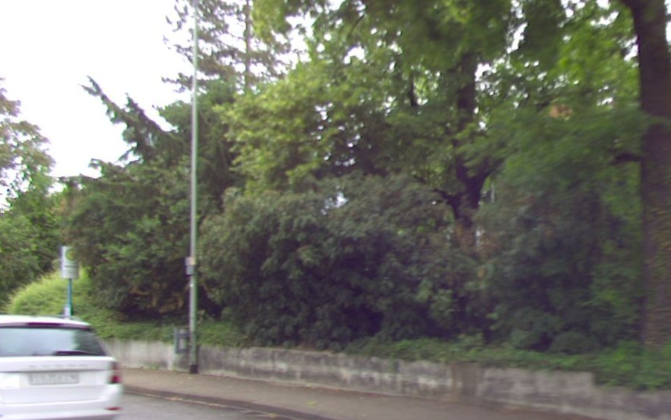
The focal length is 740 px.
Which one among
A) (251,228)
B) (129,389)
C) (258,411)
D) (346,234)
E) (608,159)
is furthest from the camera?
(251,228)

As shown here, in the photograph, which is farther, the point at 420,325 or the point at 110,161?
the point at 110,161

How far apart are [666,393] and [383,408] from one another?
15.0 ft

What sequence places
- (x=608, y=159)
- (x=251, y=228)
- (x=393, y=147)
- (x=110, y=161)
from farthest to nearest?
1. (x=110, y=161)
2. (x=393, y=147)
3. (x=251, y=228)
4. (x=608, y=159)

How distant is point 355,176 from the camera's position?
17229 mm

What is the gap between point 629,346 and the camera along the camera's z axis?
9948 millimetres

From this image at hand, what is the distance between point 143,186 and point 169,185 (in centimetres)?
74

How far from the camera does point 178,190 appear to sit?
18.9m

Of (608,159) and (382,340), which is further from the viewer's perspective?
(382,340)

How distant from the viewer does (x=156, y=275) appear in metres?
19.8

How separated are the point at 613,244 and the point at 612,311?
1234 millimetres

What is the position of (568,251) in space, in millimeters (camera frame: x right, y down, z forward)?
(3449, 567, 10642)

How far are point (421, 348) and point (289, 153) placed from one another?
5.55 meters

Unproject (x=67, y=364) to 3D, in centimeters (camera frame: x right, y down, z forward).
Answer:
(-236, 137, 711)

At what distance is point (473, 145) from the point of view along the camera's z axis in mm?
16334

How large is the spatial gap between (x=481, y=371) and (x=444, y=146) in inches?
279

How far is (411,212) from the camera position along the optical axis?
14.1 m

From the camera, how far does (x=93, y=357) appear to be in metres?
7.30

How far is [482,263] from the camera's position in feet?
41.6

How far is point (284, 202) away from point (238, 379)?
4.73 meters

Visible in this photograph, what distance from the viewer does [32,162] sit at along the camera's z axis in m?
41.5

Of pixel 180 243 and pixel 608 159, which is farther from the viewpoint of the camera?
pixel 180 243

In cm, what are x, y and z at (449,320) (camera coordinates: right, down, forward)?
(192, 180, 1234)
